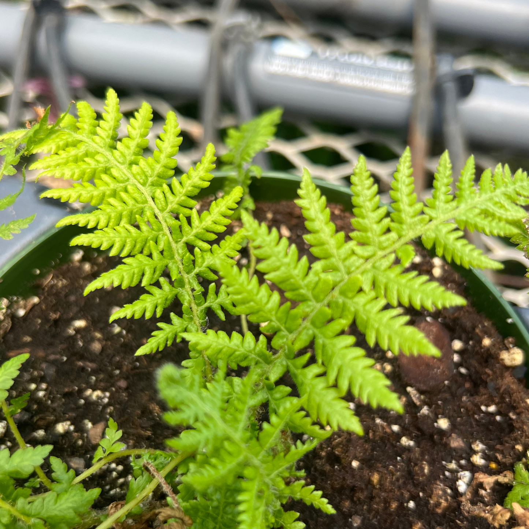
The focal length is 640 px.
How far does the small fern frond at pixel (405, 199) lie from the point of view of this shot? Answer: Around 155 mm
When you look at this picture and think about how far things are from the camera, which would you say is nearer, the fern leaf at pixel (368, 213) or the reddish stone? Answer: The fern leaf
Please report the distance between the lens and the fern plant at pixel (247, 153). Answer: Around 184 mm
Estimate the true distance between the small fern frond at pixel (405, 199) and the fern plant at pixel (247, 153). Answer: Around 51 mm
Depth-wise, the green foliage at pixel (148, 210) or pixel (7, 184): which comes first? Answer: The green foliage at pixel (148, 210)
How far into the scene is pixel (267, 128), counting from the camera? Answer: Around 183 mm
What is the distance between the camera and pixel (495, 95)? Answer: Around 232 mm
